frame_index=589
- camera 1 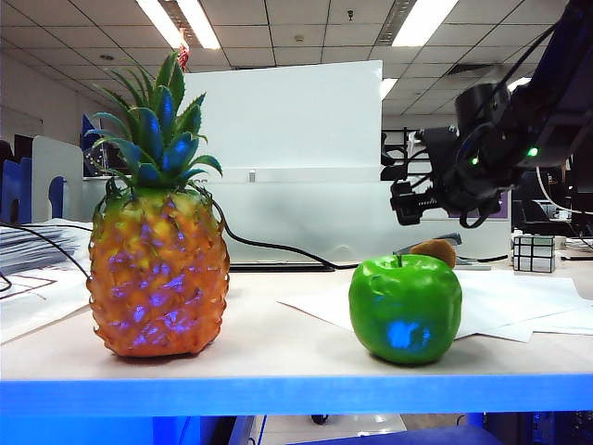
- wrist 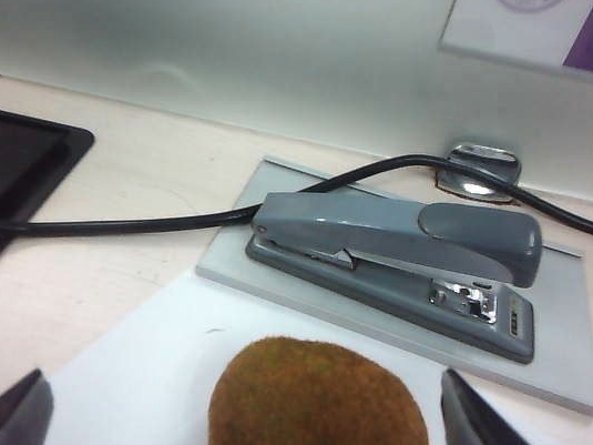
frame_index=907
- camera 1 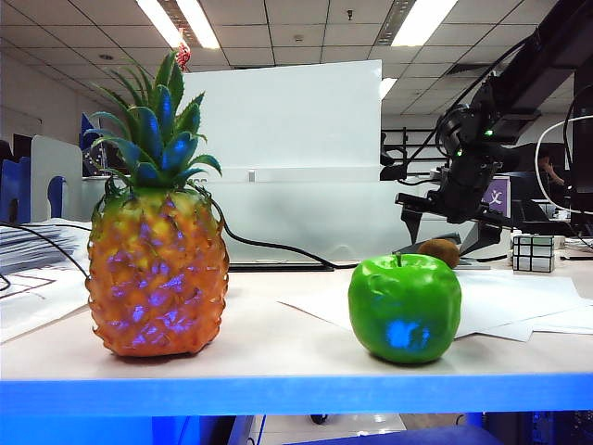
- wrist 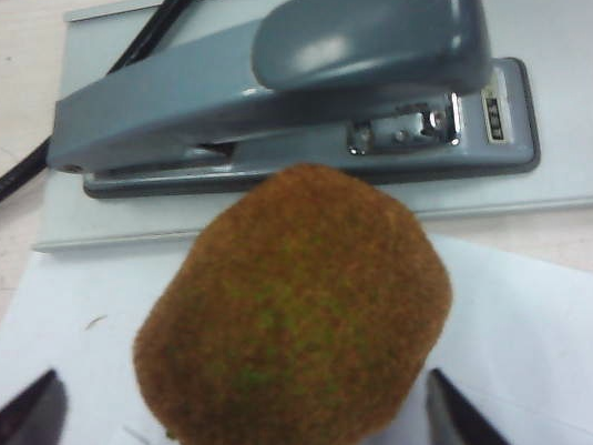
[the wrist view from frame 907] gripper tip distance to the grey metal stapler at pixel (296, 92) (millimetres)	57
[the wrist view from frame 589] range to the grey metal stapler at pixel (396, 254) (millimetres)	213
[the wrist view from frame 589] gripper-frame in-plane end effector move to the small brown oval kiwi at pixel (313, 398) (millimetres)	right by 15 / down by 47
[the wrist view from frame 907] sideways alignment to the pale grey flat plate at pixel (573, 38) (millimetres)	right by 87
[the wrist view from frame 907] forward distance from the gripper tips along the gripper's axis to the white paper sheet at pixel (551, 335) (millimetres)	26
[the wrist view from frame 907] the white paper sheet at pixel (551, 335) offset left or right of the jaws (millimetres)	right by 73
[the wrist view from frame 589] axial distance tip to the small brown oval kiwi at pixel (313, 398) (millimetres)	29
